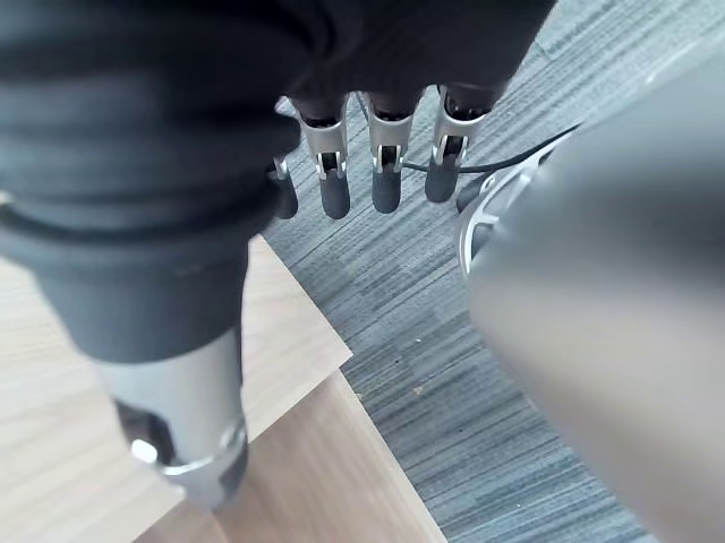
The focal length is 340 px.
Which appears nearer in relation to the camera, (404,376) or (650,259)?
(650,259)

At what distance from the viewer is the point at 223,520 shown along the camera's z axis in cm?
64.4

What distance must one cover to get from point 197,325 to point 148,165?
3.1cm

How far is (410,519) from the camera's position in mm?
555

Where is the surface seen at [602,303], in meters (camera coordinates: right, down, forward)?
(0.132, 0.011, 0.182)

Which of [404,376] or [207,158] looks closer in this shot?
[207,158]

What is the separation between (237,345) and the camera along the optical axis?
0.078 m

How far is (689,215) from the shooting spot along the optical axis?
152 mm

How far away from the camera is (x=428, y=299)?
59.6 cm

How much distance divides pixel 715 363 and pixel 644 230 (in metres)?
0.070

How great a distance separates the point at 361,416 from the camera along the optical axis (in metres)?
0.611

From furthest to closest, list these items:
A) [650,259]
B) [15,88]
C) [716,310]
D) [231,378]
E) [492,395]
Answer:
1. [492,395]
2. [650,259]
3. [716,310]
4. [231,378]
5. [15,88]

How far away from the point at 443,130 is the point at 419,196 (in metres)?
0.463

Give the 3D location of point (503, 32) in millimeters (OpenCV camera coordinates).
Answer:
(30, -49, 67)

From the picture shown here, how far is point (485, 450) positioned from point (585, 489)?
0.157m

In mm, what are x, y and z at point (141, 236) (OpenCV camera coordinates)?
(-30, -7, 49)

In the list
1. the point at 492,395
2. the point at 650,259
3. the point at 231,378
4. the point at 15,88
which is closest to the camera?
the point at 15,88

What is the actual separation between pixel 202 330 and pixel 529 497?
690mm

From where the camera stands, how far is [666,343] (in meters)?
0.148

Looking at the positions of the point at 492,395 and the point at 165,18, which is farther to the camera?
the point at 492,395

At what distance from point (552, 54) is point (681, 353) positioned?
557 millimetres

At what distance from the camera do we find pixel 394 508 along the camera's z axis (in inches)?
22.11

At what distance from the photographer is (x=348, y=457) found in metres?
0.580
